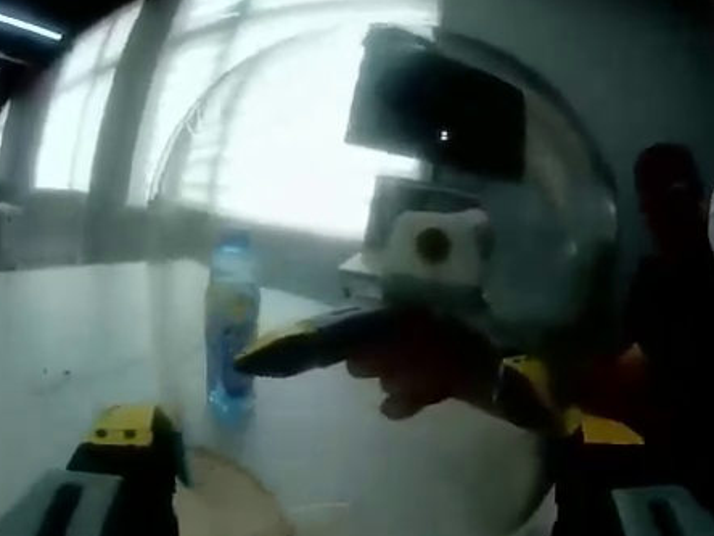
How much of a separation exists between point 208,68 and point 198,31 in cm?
36.9

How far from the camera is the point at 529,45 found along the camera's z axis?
40.51 inches

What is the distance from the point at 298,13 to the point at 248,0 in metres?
0.42

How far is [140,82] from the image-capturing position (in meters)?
1.75

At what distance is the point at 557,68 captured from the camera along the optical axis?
99.4 centimetres

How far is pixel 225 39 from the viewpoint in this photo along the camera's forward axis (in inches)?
59.79

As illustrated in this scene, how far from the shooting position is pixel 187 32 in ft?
5.28

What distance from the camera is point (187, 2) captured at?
5.255 feet

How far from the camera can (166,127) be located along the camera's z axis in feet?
5.54

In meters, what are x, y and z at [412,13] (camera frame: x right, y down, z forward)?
(0.234, -1.138, 1.202)

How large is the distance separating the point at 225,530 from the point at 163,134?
6.930 feet

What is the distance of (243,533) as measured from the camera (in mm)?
175

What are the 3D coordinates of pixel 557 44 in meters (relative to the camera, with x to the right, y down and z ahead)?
(0.797, -0.911, 0.980)

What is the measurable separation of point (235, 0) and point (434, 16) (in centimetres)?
123.4
